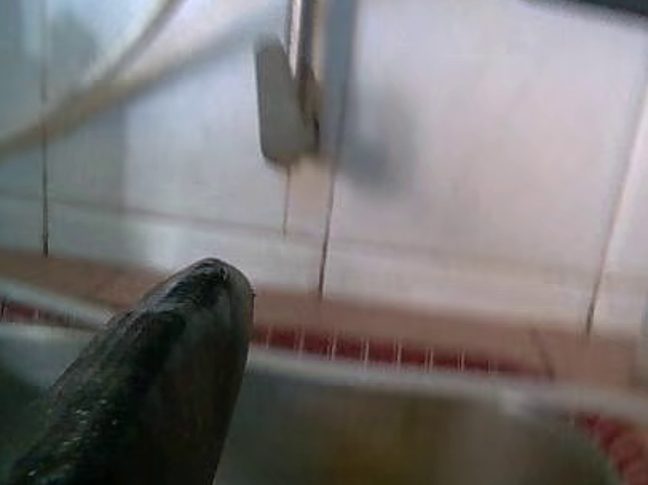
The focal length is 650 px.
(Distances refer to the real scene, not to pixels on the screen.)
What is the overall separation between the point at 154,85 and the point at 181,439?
15.56 inches

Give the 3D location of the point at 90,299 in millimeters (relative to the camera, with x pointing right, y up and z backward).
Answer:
(-143, -35, -413)

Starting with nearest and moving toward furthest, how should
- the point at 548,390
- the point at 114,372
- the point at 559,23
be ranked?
1. the point at 114,372
2. the point at 548,390
3. the point at 559,23

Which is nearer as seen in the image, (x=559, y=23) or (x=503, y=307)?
(x=559, y=23)

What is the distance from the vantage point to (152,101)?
44.0 cm

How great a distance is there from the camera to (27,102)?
447mm

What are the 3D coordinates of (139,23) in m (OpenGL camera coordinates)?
(-0.116, 0.140, -0.426)

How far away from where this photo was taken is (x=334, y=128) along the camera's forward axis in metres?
0.434

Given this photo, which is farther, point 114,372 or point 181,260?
point 181,260

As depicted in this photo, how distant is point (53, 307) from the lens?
0.397 m

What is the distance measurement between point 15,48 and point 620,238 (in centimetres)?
42.6

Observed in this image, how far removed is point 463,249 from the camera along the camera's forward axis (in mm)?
450

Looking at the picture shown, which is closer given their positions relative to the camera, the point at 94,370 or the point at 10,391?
the point at 94,370

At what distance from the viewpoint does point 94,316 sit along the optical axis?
0.393 meters

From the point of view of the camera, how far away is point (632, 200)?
431mm

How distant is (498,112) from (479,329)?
0.483 ft

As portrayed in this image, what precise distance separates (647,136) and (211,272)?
0.409 meters

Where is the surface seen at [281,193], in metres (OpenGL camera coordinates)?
(-0.028, 0.034, -0.450)

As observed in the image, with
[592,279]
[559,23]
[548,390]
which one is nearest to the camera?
[548,390]

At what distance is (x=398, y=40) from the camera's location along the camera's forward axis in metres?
0.415

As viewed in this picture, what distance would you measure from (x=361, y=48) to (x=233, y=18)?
0.083 metres

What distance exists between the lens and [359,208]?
17.64 inches

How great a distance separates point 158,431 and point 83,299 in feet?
1.202
